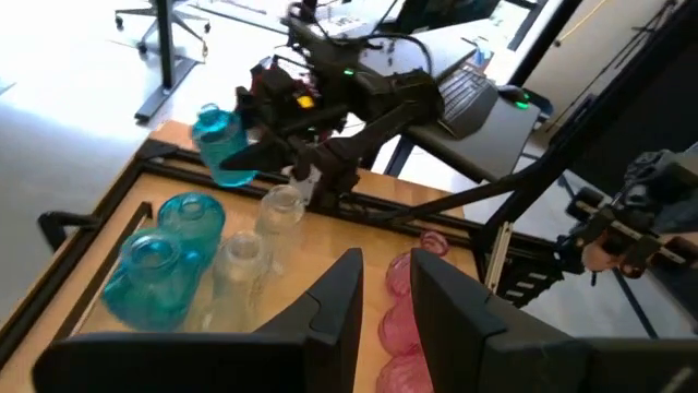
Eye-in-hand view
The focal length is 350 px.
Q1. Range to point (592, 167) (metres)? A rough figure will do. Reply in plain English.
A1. 2.8 m or so.

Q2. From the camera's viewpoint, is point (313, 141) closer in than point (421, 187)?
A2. Yes.

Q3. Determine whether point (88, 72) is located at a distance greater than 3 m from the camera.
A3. No.

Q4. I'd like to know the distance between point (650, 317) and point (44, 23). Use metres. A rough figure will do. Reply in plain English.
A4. approx 4.1 m

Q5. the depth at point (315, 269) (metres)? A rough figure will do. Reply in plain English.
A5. About 0.6 m from the camera.

